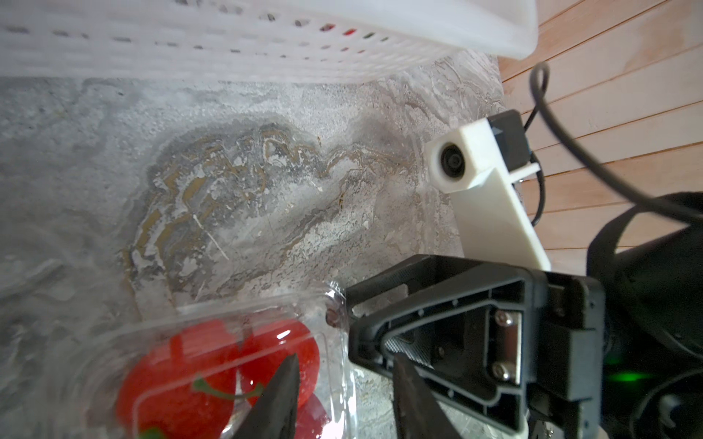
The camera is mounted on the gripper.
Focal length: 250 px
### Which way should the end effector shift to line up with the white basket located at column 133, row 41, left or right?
left

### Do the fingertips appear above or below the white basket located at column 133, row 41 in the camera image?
below

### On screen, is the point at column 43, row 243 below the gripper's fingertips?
no

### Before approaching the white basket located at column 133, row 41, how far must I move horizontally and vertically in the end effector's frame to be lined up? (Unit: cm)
left by 6cm, up by 10cm

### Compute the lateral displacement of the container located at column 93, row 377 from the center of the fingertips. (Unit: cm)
left by 10cm

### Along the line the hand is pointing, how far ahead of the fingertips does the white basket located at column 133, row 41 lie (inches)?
about 1in

